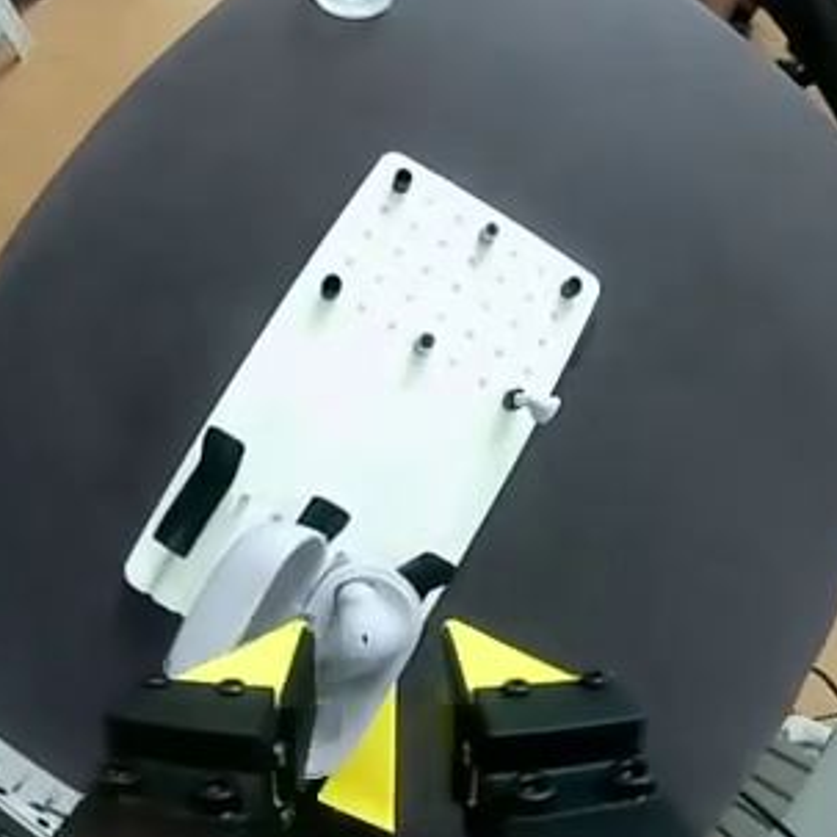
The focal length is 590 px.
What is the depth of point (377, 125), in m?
0.337
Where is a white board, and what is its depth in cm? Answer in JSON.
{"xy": [393, 432], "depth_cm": 31.7}
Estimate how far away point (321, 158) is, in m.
0.330
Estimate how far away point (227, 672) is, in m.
0.088
